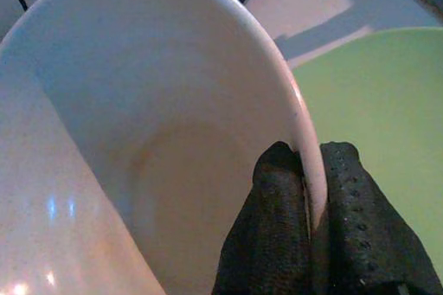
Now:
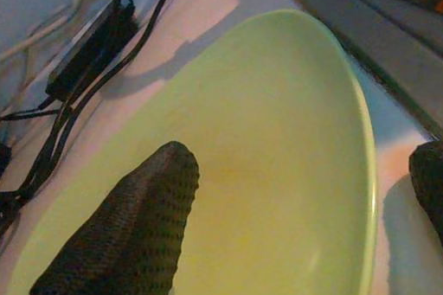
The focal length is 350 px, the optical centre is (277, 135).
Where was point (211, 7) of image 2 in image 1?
[314, 1]
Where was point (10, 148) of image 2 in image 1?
hidden
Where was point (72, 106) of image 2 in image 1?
hidden
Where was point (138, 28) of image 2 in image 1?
hidden
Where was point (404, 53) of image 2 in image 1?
out of view
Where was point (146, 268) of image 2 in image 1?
on the gripper
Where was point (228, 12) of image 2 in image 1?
[338, 11]
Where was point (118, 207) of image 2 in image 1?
on the gripper
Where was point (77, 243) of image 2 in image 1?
on the gripper
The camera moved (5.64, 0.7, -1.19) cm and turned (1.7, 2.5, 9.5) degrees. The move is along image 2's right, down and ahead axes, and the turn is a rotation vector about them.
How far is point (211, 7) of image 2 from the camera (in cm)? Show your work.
In image 1: (314, 1)
Lens distortion: small
Corrected for the turn = (314, 1) rotated by (-1.7, -2.5, -9.5) degrees = (277, 10)
Disparity in x = 277 − 211 = 66 px
Pixels from centre = 277 − 277 = 0 px
Depth = (focal length × move right − pixels from centre × move ahead) ÷ disparity = (350 × 5.64 − 0 × (-1.19)) ÷ 66 = (1974 − 0) ÷ 66 = 1974 ÷ 66 = 29.9 cm
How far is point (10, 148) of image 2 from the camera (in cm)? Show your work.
In image 1: hidden, so can't triangulate
Depth by eye ≈ 45.6 cm
